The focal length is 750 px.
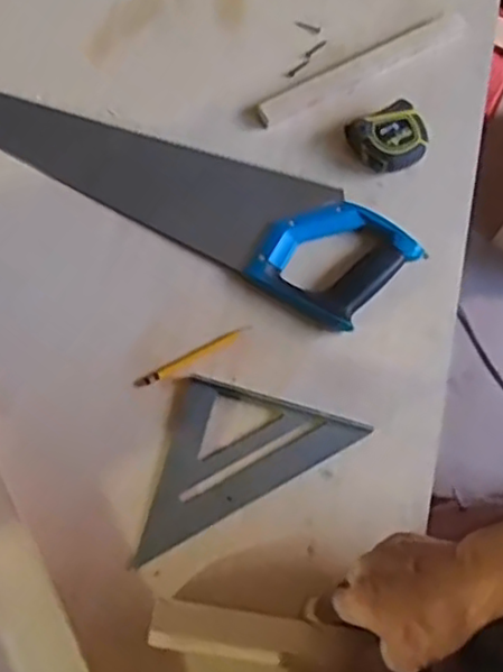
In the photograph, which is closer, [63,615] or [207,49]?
[63,615]

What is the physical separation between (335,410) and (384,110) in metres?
0.33

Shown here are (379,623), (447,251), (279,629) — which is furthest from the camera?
(447,251)

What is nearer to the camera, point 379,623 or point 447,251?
point 379,623

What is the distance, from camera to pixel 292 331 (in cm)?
74.9

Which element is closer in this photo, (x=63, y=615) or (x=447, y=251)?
(x=63, y=615)

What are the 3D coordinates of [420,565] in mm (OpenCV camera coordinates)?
(126, 170, 582)

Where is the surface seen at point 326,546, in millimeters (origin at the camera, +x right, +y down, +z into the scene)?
(67, 188, 700)

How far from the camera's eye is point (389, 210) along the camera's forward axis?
31.35 inches

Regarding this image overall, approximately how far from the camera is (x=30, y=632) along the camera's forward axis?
658 mm

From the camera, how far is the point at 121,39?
84.8cm

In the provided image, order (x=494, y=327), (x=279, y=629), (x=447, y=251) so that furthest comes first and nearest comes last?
(x=494, y=327)
(x=447, y=251)
(x=279, y=629)

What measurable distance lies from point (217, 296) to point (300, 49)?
0.32m

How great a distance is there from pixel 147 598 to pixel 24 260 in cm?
34.0

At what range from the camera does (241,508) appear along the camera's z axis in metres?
0.71

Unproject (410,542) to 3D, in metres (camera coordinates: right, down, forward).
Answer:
(0.127, 0.163, 0.622)

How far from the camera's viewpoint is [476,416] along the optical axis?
150.5cm

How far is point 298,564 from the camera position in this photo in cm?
69.5

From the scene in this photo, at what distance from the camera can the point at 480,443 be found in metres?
1.49

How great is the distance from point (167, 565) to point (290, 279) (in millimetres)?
291

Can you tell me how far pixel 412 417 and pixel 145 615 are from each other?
29.7 cm

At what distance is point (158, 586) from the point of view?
0.68 metres
